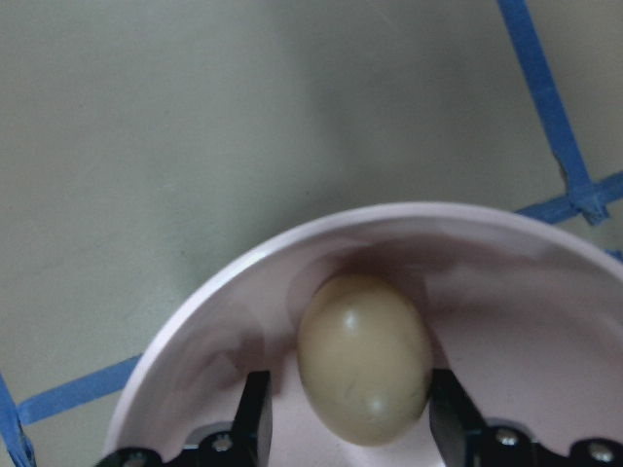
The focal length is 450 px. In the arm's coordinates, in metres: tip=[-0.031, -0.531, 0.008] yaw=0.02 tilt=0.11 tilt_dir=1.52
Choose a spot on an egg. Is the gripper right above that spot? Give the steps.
Egg: at (365, 359)
Spot straight below the gripper: (349, 397)
Gap right in the picture ≈ 0.004 m
Gap up in the picture ≈ 0.019 m
Picture right, in the arm's axes = (cos(yaw), sin(yaw)) = (cos(0.02), sin(0.02)) = (1.000, 0.020)
Picture up, in the arm's axes = (-sin(yaw), cos(yaw)) = (-0.020, 1.000)
Move = gap right × picture right + gap up × picture up = 0.004 × (1.000, 0.020) + 0.019 × (-0.020, 1.000) = (0.004, 0.019) m
Target = tip + move = (-0.031, -0.531) + (0.004, 0.019) = (-0.027, -0.512) m
Length of the move = √(0.004² + 0.019²) = 0.019 m
Lined up (within 0.02 m)? 0.019 < 0.02, so yes
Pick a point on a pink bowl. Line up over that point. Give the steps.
Pink bowl: at (526, 293)
Spot straight below the gripper: (349, 397)
Gap right in the picture ≈ 0.064 m
Gap up in the picture ≈ 0.036 m
Picture right, in the arm's axes = (cos(yaw), sin(yaw)) = (cos(0.02), sin(0.02)) = (1.000, 0.020)
Picture up, in the arm's axes = (-sin(yaw), cos(yaw)) = (-0.020, 1.000)
Move = gap right × picture right + gap up × picture up = 0.064 × (1.000, 0.020) + 0.036 × (-0.020, 1.000) = (0.063, 0.037) m
Target = tip + move = (-0.031, -0.531) + (0.063, 0.037) = (0.032, -0.494) m
Length of the move = √(0.063² + 0.037²) = 0.073 m
Lined up already (within 0.02 m)? 0.073 ≥ 0.02, so no
